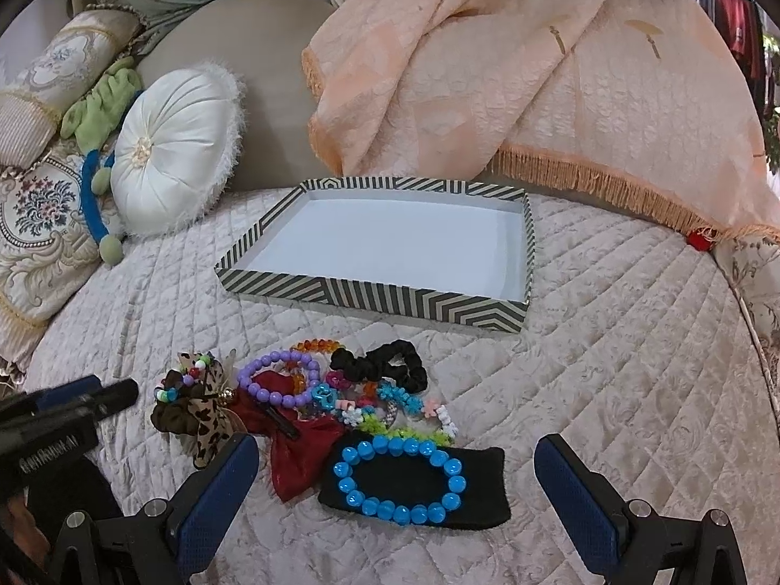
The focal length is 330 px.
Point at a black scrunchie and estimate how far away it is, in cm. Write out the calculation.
Pixel: (368, 368)
Endpoints: (333, 352), (425, 370)
Apparent span = √((425 − 333)² + (370 − 352)²) = 94 px
Real span ≈ 6.8 cm
Depth = focal length × real span ÷ apparent span = 330 × 6.8 ÷ 94 = 23.9 cm
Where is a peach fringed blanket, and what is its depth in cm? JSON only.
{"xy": [544, 95], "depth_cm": 32.3}
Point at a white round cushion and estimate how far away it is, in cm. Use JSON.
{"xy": [177, 144], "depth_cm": 42.7}
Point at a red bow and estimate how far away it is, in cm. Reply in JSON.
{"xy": [297, 459], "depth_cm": 19.5}
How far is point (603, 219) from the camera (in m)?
0.39
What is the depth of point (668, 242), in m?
0.35
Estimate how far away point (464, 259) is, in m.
0.34
